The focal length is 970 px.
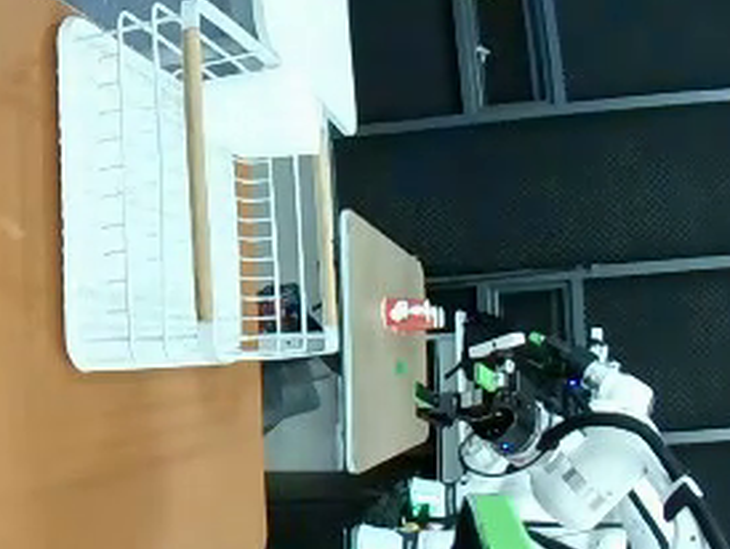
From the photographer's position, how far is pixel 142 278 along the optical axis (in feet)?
3.065

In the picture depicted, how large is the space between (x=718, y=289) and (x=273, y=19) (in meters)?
4.137

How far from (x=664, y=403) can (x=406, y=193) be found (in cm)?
182.0

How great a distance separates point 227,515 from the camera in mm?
1134

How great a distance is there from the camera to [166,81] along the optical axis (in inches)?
40.61

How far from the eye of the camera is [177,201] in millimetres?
1035

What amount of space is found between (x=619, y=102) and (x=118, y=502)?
15.510ft

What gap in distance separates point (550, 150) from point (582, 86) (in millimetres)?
402

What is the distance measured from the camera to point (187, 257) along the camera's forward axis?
1.058m

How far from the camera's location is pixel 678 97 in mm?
5070

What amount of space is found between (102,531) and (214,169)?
49.0cm

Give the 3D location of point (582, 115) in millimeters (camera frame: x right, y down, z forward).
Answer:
(1207, -850, 5179)

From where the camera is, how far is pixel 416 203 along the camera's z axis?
5326mm

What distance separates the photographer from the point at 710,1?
508.7 centimetres

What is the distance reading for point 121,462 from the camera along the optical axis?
86.9 cm

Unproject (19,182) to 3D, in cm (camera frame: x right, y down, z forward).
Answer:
(-26.9, -7.3, 72.3)

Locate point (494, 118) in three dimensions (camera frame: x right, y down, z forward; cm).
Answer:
(72.8, -84.8, 527.3)
